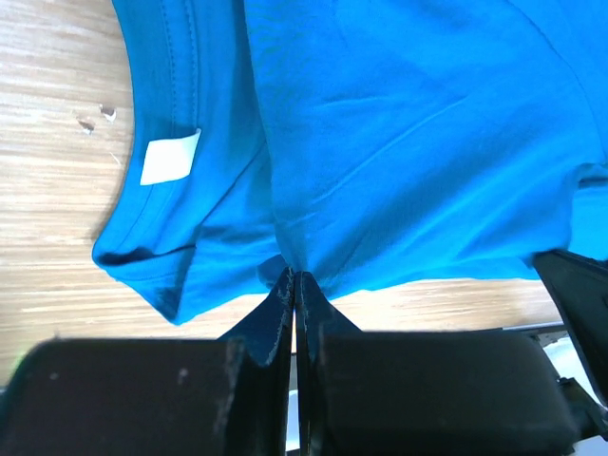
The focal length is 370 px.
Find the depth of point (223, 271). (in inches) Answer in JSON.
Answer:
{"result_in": 8.5}
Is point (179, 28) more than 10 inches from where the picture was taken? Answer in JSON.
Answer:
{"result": false}
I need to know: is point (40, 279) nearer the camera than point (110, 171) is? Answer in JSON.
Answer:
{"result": false}
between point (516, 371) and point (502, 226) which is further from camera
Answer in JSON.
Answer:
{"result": "point (502, 226)"}
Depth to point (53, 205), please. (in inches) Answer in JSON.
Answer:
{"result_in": 6.7}
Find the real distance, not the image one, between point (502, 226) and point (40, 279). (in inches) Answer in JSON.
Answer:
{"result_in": 10.0}
